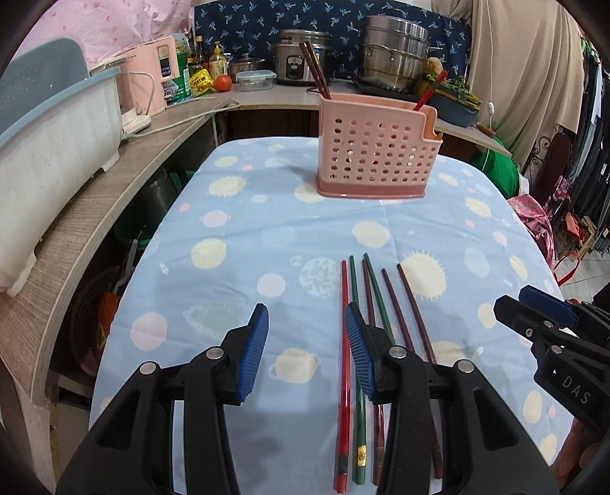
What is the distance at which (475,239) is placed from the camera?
294 millimetres

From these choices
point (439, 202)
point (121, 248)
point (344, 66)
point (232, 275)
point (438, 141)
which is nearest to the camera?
point (232, 275)

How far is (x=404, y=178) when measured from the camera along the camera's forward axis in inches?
13.06

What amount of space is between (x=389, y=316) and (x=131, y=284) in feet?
0.99

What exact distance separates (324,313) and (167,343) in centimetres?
16.1

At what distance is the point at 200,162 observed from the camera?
0.70 meters

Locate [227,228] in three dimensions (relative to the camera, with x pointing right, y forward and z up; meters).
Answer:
(-0.103, 0.294, 0.025)

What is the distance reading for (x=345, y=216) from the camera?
1.038ft

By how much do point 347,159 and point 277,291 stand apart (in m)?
0.20

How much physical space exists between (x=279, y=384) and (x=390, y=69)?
0.97 m

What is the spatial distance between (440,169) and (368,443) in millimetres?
515

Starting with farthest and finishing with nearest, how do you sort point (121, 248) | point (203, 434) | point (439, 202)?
point (121, 248) → point (439, 202) → point (203, 434)

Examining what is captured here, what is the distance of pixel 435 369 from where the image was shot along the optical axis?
0.07 m

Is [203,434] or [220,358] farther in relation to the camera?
[220,358]

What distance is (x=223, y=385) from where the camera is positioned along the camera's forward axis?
64 millimetres

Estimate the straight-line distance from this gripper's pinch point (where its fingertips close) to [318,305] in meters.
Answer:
0.10

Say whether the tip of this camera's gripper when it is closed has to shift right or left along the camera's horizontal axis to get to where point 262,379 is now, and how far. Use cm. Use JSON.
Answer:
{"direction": "left", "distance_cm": 3.7}

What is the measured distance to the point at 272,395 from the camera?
0.550ft

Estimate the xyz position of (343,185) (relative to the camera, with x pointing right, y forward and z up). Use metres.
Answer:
(0.055, 0.335, 0.091)

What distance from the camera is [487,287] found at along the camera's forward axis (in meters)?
0.24

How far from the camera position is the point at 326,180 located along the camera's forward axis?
331 millimetres

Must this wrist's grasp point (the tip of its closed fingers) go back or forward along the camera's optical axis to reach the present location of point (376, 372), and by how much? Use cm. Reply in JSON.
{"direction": "back", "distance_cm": 6.1}

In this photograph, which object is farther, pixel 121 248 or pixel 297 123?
pixel 297 123

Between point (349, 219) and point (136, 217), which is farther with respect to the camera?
point (136, 217)

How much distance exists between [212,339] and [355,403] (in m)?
0.14

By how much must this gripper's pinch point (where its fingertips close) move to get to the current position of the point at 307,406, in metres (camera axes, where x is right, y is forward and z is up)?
(0.002, 0.032, -0.098)

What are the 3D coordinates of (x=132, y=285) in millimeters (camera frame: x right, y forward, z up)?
(-214, 228, -47)
